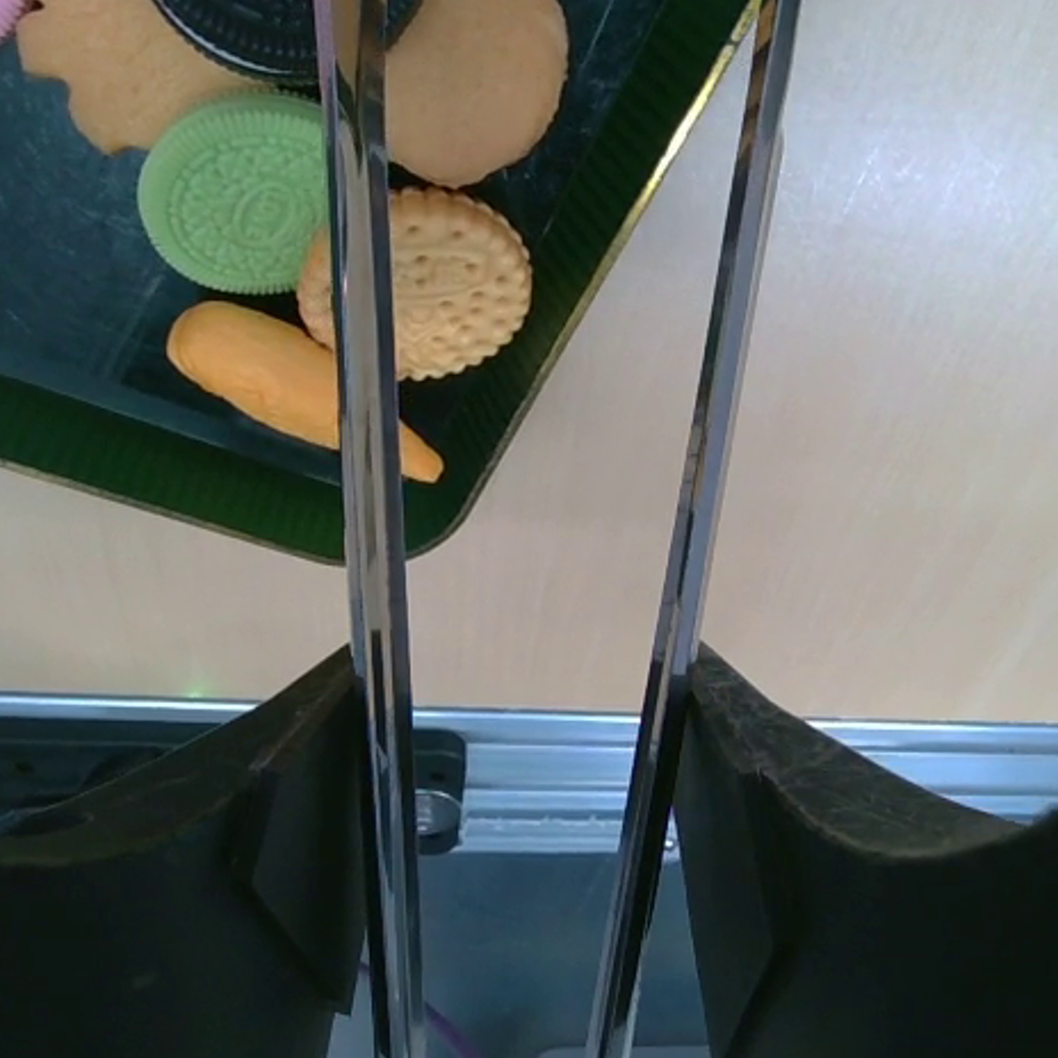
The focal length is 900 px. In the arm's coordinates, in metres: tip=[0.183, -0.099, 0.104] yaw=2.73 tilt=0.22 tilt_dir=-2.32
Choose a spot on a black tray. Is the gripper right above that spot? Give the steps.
Black tray: pixel (3, 299)
Spot straight below the gripper: (516, 422)
Error right in the image ≈ -0.113 m
Error up in the image ≈ 0.027 m
Image right, in the arm's axes = (cos(yaw), sin(yaw)) = (cos(2.73), sin(2.73)) = (-0.916, 0.400)
Image up, in the arm's axes = (-sin(yaw), cos(yaw)) = (-0.400, -0.916)
Move = error right × image right + error up × image up = -0.113 × (-0.916, 0.400) + 0.027 × (-0.400, -0.916) = (0.093, -0.070) m
Target = tip + move = (0.183, -0.099) + (0.093, -0.070) = (0.276, -0.169) m
Length of the move = √(0.093² + (-0.070)²) = 0.116 m
Lined up (within 0.02 m)? 0.116 ≥ 0.02, so no
